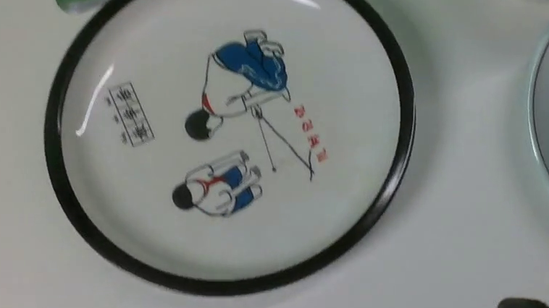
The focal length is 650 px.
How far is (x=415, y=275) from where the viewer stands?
32.2 cm

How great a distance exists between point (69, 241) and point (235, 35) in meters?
0.14

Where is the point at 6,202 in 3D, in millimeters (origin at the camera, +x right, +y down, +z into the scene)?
(-142, 26, 355)

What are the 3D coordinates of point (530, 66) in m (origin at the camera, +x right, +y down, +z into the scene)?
(0.129, -0.044, 0.328)

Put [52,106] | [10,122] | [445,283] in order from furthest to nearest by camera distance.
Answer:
[10,122], [52,106], [445,283]

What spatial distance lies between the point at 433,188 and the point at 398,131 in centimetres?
3.7

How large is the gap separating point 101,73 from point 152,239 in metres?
0.10

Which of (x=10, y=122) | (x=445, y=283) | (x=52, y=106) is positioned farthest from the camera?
(x=10, y=122)

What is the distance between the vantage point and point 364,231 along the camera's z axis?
308 millimetres

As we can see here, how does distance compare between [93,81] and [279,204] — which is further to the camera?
[93,81]

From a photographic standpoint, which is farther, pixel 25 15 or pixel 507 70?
pixel 25 15

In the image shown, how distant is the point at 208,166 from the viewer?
34.3 centimetres

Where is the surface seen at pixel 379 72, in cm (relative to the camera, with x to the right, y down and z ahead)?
(5.4, -4.2, 33.8)

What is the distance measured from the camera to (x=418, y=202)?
33.3 cm

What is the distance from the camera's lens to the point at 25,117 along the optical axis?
36.9 centimetres

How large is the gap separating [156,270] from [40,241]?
74 millimetres

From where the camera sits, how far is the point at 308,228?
32.7cm

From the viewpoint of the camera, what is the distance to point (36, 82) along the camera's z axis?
1.230 ft

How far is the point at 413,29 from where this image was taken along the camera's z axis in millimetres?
362

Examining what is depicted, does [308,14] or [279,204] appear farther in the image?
[308,14]

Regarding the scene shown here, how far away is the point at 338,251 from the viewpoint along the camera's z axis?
30.5cm

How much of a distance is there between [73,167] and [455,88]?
204 mm

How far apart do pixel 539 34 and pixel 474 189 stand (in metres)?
0.10
